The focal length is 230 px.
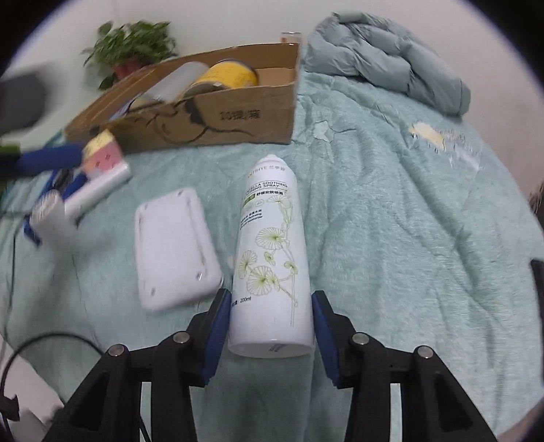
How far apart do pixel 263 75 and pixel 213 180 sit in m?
0.352

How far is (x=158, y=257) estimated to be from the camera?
5.84 inches

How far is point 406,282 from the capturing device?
14.1 cm

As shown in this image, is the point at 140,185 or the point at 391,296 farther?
the point at 140,185

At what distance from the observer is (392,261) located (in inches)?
6.04

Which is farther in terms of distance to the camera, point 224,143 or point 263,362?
point 224,143

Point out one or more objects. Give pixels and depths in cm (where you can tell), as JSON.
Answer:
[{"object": "folded grey quilt", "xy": [386, 55]}, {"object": "potted plant", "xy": [133, 48]}, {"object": "cardboard box", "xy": [232, 117], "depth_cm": 23.6}, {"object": "white spray bottle", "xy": [271, 253], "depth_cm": 11.3}, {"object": "pastel cube", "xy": [102, 154], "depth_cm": 22.5}, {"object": "white hand fan", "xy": [71, 205]}]

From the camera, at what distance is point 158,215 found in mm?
175

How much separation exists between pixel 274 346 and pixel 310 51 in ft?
2.059

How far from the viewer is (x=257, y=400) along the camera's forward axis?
0.101 m

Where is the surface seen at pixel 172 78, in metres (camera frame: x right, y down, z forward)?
(-0.149, -0.218, 0.263)

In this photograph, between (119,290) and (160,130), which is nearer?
(119,290)

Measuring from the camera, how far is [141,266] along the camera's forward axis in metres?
0.144

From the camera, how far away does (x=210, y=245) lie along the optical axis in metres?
0.159

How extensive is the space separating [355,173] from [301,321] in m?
0.170

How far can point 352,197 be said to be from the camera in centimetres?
19.6

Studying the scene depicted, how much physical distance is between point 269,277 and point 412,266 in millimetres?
121

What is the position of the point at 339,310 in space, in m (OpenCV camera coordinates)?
(0.044, 0.058, 0.134)
